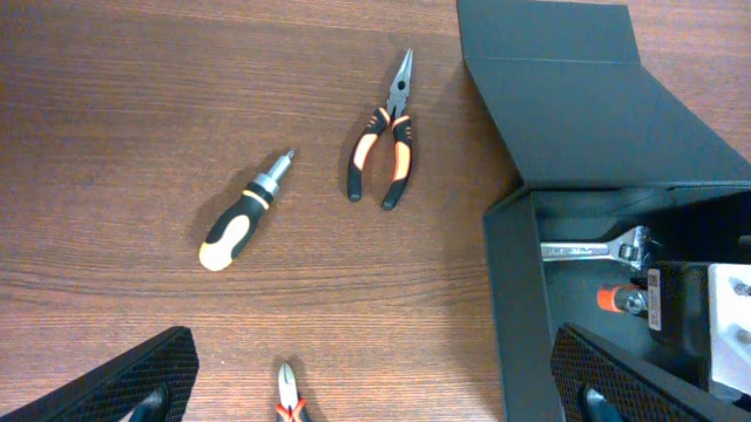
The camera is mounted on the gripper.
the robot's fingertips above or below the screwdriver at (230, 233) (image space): below
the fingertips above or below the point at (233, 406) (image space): above
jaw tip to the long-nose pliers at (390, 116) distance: 28.2 cm
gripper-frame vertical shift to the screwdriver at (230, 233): down by 7.1 cm
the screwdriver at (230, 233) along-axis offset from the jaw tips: 18.2 cm
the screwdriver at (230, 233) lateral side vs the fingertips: left
